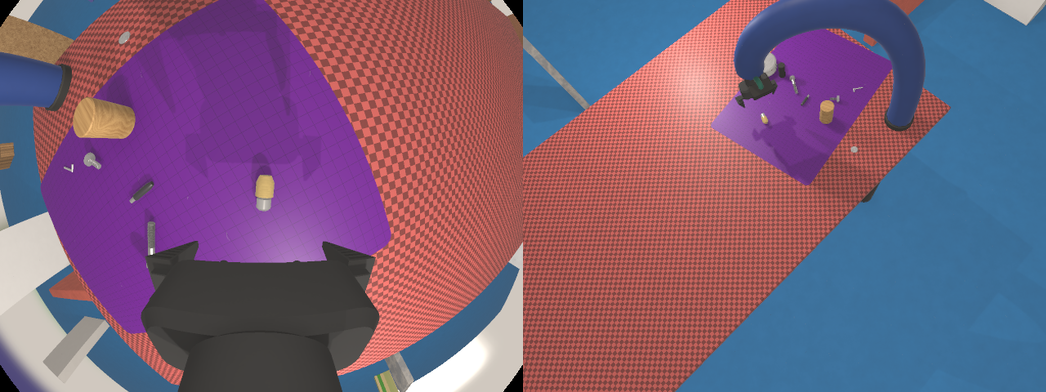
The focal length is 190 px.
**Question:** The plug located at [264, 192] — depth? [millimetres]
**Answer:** I'd estimate 184 millimetres.

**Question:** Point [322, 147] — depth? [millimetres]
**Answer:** I'd estimate 189 millimetres.

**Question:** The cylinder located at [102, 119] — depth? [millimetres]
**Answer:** I'd estimate 135 millimetres.

